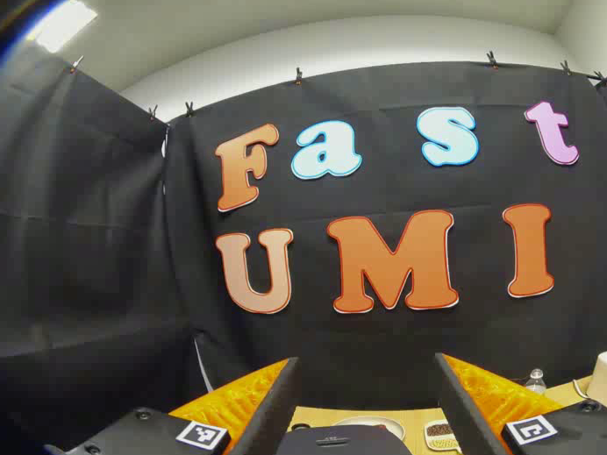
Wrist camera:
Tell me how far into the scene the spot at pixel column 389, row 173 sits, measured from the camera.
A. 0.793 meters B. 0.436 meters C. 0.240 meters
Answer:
A
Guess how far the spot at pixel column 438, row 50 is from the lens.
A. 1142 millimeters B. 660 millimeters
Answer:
A
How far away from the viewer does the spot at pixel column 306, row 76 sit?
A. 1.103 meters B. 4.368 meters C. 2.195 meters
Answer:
A
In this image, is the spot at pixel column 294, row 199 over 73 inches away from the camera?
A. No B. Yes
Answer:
A
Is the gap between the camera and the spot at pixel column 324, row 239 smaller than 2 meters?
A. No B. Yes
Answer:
B
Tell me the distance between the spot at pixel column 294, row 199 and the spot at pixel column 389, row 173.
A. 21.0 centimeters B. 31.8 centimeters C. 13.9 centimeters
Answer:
B
